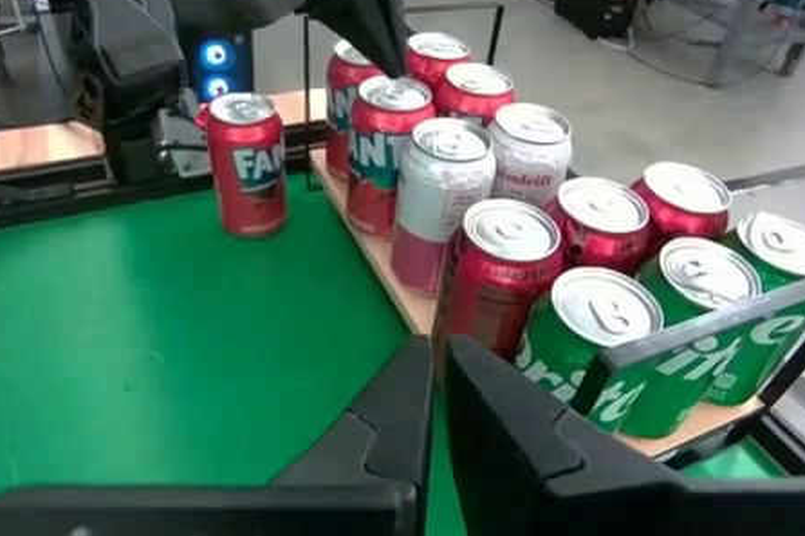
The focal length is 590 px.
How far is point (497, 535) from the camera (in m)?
0.08
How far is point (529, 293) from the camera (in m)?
0.32
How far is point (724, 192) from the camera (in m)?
0.37
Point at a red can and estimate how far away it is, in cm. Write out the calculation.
Position in the image: (244, 123)
Endpoints: (242, 93), (249, 236)
Size in the image = sqrt((249 - 242)^2 + (236 - 93)^2) = 143 px
Real size ≈ 12.6 cm
Distance = focal length * real size / size in the image = 590 * 12.6 / 143 = 52.0 cm
